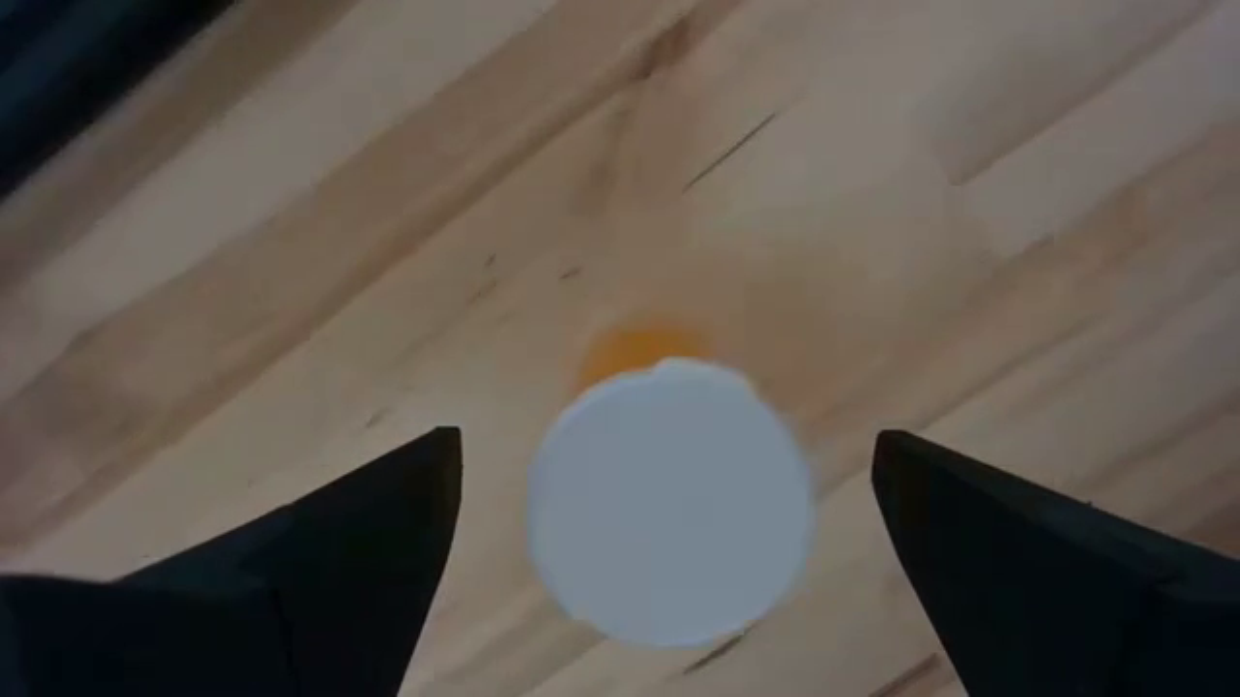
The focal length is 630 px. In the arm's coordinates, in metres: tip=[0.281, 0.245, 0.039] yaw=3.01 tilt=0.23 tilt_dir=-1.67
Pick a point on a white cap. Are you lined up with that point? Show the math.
White cap: pixel (669, 477)
Spot straight below the gripper: (682, 463)
Error right in the picture ≈ -0.003 m
Error up in the picture ≈ 0.004 m
Picture right, in the arm's axes = (cos(yaw), sin(yaw)) = (cos(3.01), sin(3.01)) = (-0.991, 0.131)
Picture up, in the arm's axes = (-sin(yaw), cos(yaw)) = (-0.131, -0.991)
Move = error right * picture right + error up * picture up = -0.003 * (-0.991, 0.131) + 0.004 * (-0.131, -0.991) = (0.002, -0.004) m
Target = tip + move = (0.281, 0.245) + (0.002, -0.004) = (0.283, 0.241) m
Distance to move = sqrt(0.002^2 + (-0.004)^2) = 0.004 m
Lined up (within 0.02 m)? 0.004 < 0.02, so yes
